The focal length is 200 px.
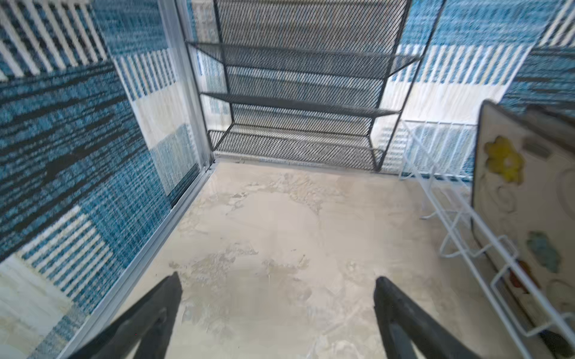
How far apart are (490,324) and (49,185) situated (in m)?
0.552

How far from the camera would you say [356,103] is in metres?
0.423

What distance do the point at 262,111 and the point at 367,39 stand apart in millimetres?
243

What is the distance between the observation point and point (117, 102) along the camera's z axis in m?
0.315

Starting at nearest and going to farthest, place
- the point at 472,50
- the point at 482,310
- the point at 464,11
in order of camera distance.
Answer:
1. the point at 482,310
2. the point at 464,11
3. the point at 472,50

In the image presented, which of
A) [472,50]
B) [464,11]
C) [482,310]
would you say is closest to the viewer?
[482,310]

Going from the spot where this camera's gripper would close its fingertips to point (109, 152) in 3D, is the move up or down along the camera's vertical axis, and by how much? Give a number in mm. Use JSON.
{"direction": "up", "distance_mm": 82}

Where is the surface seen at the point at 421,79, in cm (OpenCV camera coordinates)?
(28.9, -17.5, 39.7)

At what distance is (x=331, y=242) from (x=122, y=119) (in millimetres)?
387

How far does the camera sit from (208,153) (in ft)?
1.796

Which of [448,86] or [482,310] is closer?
[482,310]

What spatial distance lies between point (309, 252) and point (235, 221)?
0.464ft

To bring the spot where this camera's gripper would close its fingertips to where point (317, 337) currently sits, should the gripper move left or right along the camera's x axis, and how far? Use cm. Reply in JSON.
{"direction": "right", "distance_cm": 4.8}

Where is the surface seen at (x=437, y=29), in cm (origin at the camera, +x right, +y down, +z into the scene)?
(28.5, -23.8, 35.2)

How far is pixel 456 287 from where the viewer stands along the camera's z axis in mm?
276

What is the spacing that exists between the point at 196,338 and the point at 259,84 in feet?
1.394

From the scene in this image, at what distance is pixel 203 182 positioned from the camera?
0.463m

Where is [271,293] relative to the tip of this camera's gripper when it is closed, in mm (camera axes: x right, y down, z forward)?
(-5, 99, 175)

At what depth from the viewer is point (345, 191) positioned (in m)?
0.432

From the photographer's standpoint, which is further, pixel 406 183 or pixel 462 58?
pixel 406 183

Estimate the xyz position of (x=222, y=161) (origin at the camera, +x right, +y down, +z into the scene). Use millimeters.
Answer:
(-142, -31, 530)

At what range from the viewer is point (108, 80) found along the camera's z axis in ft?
0.977

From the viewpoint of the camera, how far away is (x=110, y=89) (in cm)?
30.1

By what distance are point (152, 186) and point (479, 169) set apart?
1.719ft

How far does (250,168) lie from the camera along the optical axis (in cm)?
50.2

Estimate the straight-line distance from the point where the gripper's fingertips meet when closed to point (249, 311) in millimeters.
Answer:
198
